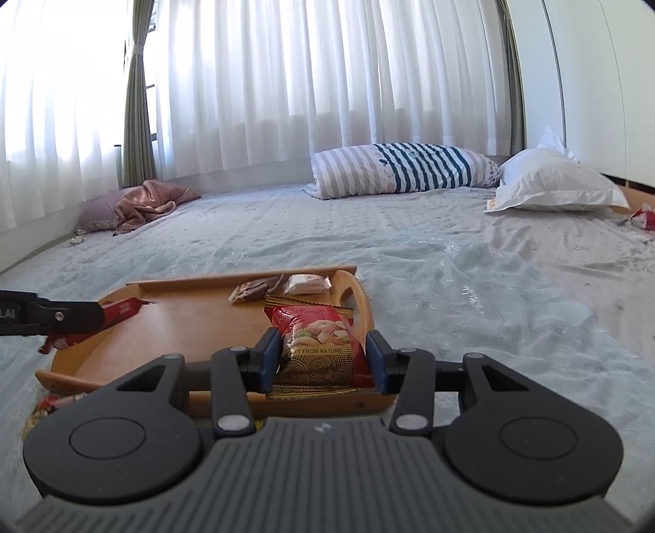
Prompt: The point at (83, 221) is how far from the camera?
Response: Roughly 1.12 meters.

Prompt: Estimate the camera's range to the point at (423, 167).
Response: Roughly 1.26 meters.

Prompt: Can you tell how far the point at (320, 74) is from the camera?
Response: Roughly 1.48 meters.

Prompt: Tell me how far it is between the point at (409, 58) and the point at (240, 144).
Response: Roughly 1.11 meters.

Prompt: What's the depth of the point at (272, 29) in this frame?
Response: Roughly 1.38 meters.

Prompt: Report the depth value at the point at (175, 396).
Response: Roughly 0.07 meters.

